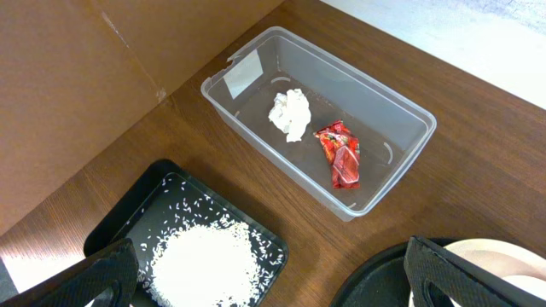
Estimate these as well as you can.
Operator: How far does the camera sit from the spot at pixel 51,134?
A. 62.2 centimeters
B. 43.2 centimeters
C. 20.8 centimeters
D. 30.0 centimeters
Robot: B
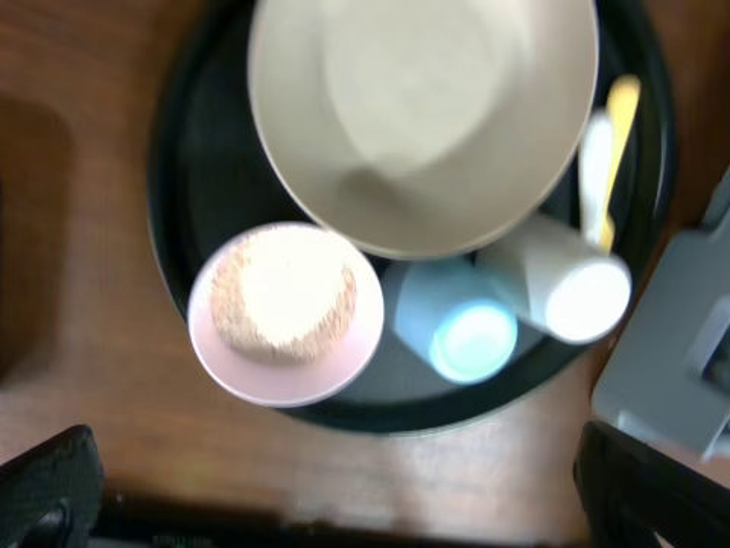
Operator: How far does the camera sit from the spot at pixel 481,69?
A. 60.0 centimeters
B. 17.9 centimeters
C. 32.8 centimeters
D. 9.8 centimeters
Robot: C
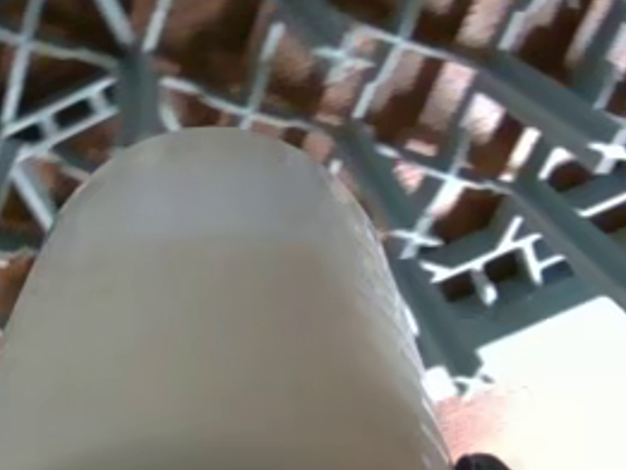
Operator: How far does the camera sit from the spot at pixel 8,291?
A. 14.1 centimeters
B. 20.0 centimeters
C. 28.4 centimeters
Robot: C
